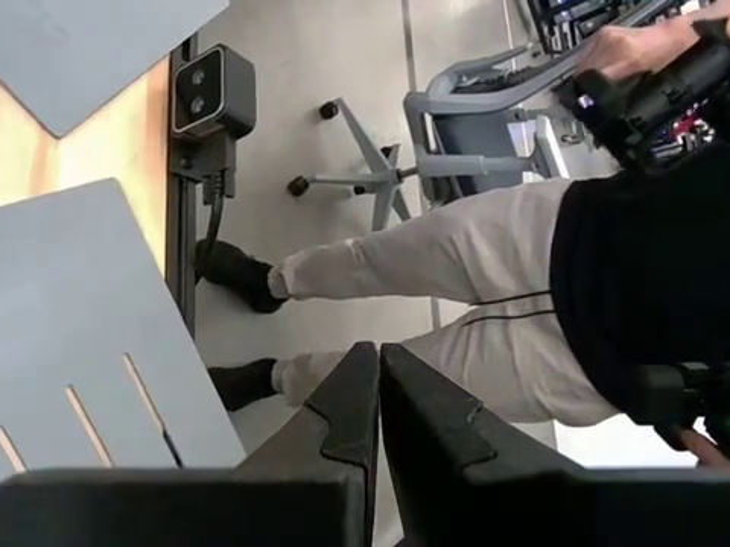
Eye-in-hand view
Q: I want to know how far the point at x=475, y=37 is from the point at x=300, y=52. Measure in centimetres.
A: around 203.1 centimetres
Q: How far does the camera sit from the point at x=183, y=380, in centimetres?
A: around 27.1 centimetres
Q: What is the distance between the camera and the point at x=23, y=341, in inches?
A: around 8.3 inches
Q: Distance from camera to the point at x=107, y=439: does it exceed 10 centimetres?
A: yes
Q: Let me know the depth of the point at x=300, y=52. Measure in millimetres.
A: around 1773 millimetres
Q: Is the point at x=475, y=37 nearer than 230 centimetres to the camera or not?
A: no
